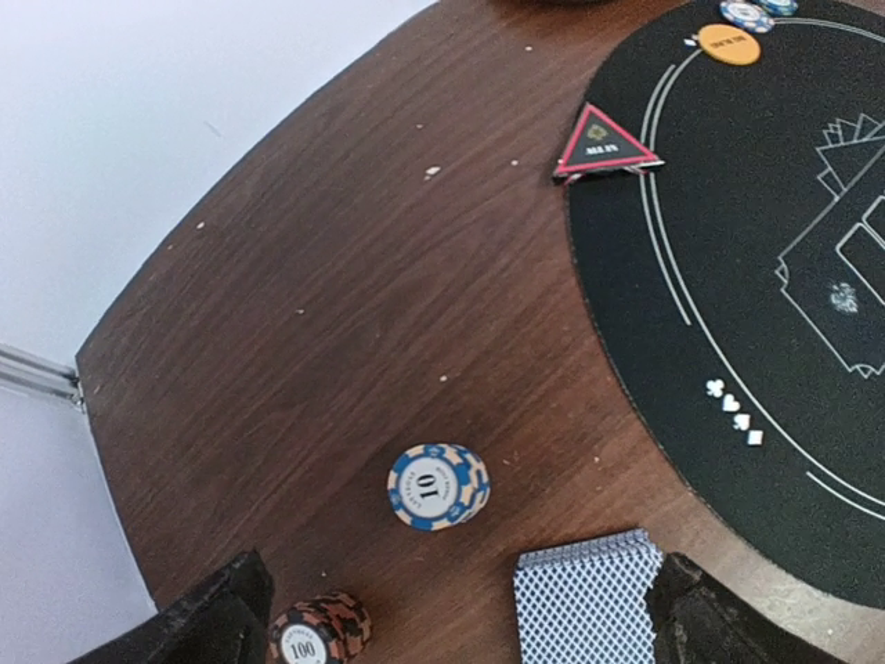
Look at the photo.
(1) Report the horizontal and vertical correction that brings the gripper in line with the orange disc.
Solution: 20.3 cm right, 18.6 cm up
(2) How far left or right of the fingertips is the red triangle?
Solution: 9.2 cm right
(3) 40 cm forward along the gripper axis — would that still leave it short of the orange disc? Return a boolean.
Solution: false
